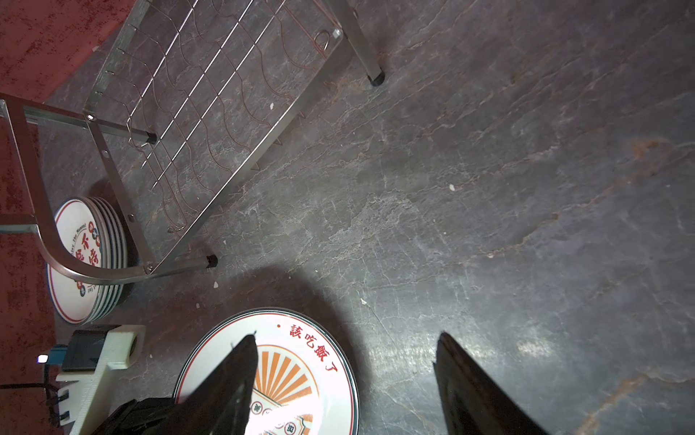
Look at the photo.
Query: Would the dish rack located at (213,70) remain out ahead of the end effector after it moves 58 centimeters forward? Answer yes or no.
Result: no
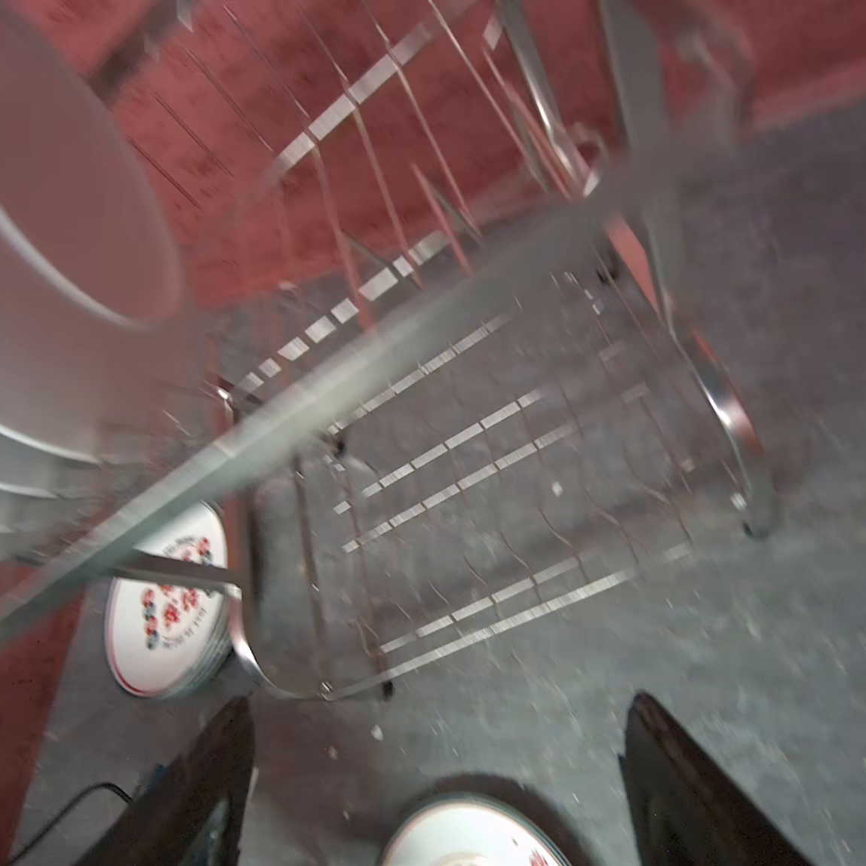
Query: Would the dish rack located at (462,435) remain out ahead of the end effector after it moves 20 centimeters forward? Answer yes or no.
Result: yes
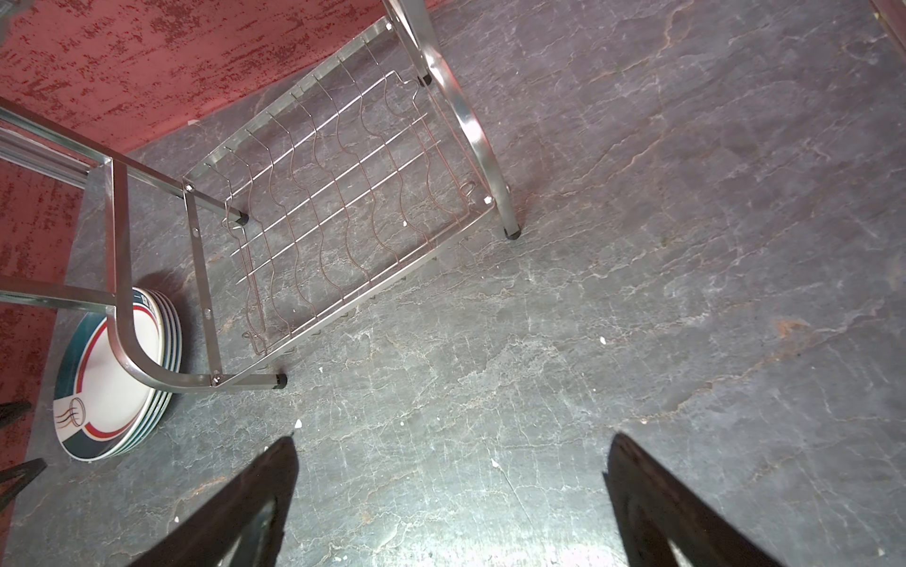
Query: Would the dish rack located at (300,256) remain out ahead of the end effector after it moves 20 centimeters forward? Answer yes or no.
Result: yes
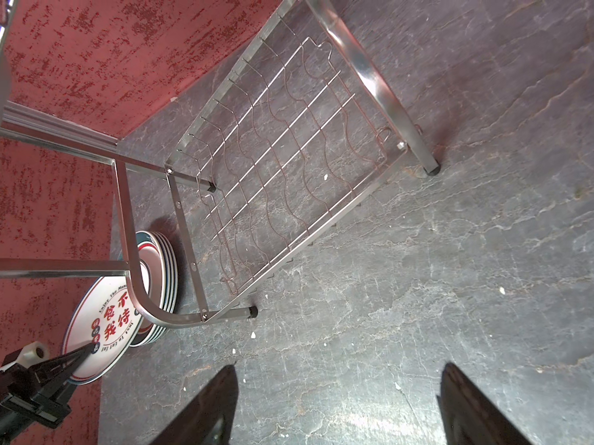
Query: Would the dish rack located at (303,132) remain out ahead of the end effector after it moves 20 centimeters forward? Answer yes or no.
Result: yes
